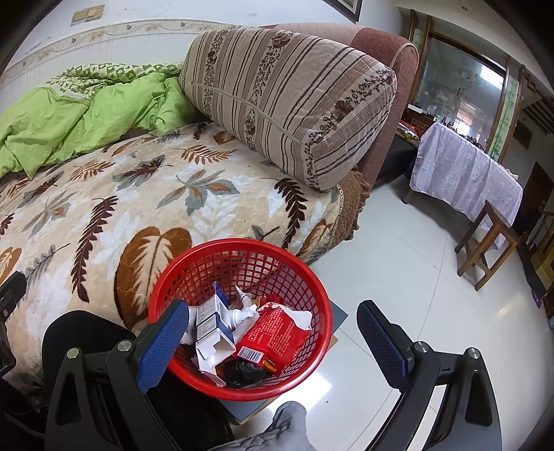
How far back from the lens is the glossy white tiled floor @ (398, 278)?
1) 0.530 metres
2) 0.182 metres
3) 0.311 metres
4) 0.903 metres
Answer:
4) 0.903 metres
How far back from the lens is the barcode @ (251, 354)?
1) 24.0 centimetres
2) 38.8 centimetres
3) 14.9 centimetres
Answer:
1) 24.0 centimetres
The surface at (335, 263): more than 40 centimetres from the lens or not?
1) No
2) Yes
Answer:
2) Yes
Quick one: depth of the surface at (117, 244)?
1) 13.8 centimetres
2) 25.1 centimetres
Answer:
2) 25.1 centimetres
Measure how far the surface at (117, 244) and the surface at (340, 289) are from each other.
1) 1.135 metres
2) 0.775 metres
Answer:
2) 0.775 metres
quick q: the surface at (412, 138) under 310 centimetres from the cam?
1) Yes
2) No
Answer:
1) Yes
